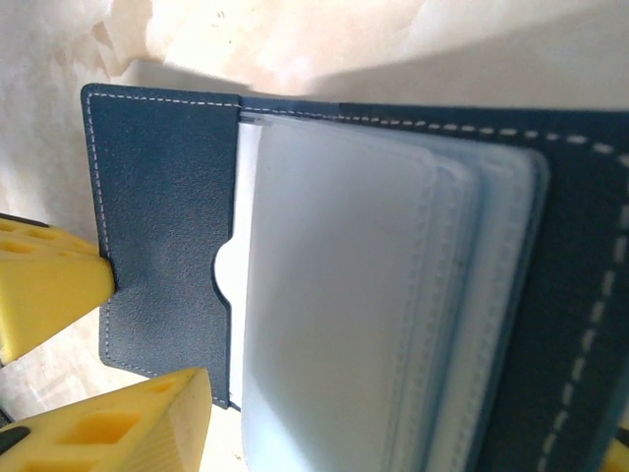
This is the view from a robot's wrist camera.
[request] Next: depth of the surface at x=270, y=113 minus depth of the surface at x=352, y=187.
[reply] about 1.2 in
[request] So how far away from us is the surface at x=247, y=178 in this picture?
[reply] about 4.2 in
[request] Check: the surface at x=581, y=108 nearer than 1 in to camera?
[reply] no
[request] Is the surface at x=141, y=97 or is the surface at x=444, y=99 the farther one from the camera?
[reply] the surface at x=141, y=97
